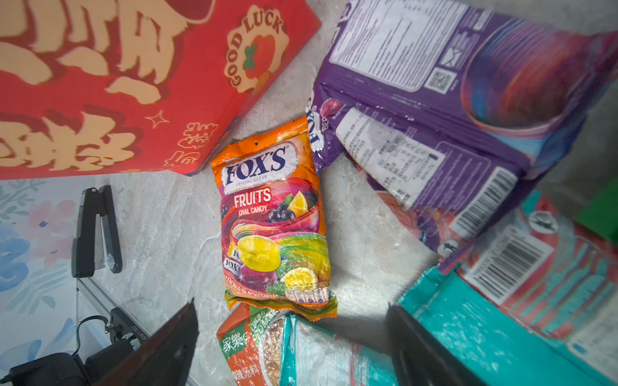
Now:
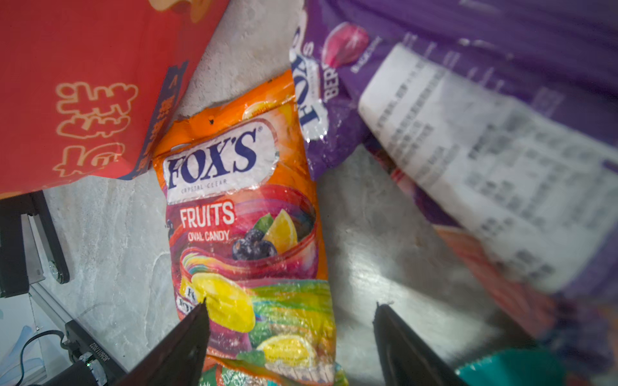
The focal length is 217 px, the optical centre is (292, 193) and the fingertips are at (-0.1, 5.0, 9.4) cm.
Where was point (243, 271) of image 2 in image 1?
[274, 228]
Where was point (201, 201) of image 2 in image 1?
[249, 189]
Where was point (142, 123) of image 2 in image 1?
[212, 143]
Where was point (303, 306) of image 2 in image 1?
[310, 248]
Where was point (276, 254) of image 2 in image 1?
[294, 217]
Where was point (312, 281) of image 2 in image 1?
[315, 234]
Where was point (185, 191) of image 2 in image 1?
[239, 184]
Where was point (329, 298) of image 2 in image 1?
[326, 247]
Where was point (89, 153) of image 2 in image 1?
[184, 155]
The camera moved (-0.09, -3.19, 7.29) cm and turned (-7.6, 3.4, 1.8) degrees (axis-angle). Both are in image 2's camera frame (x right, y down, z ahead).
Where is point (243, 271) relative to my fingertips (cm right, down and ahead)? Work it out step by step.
Same point in image 1: (274, 228)
Lens distortion: small
Corrected for the turn = (274, 228) rotated by (7.6, -3.4, -1.8) degrees = (262, 200)
Parallax in y = 200 − 271 = -71 px
Pixels from centre = 200 − 193 = 7 px
Depth = (focal length × move down − pixels from centre × move ahead) ÷ parallax = (217 × (-3.19) − 7 × 7.29) ÷ (-71) = (-692.23 − 51.03) ÷ (-71) = -743.26 ÷ (-71) = 10.5 cm
Right of the camera ≈ -2.4 cm
Down from the camera ≈ 3.5 cm
Offset = (right, down, depth) − fingertips = (-2.4, 3.5, 10.5) − (-0.1, 5.0, 9.4) = (-2.3, -1.5, 1.1) cm
Between the fingers? no
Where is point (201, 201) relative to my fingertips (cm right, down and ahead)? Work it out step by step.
Same point in image 1: (249, 189)
Lens distortion: small
Corrected for the turn = (249, 189) rotated by (7.6, -3.4, -1.8) degrees = (234, 161)
Parallax in y = 161 − 201 = -40 px
Pixels from centre = 161 − 193 = -32 px
Depth = (focal length × move down − pixels from centre × move ahead) ÷ parallax = (217 × (-3.19) − (-32) × 7.29) ÷ (-40) = (-692.23 − (-233.28)) ÷ (-40) = -458.95 ÷ (-40) = 11.5 cm
Right of the camera = (x − centre x) × depth ÷ focal length = (201 − 292) × 11.5 ÷ 217 = -4.8 cm
Down from the camera = (y − centre y) × depth ÷ focal length = (201 − 193) × 11.5 ÷ 217 = 0.4 cm
Offset = (right, down, depth) − fingertips = (-4.8, 0.4, 11.5) − (-0.1, 5.0, 9.4) = (-4.7, -4.6, 2.1) cm
Between the fingers? no
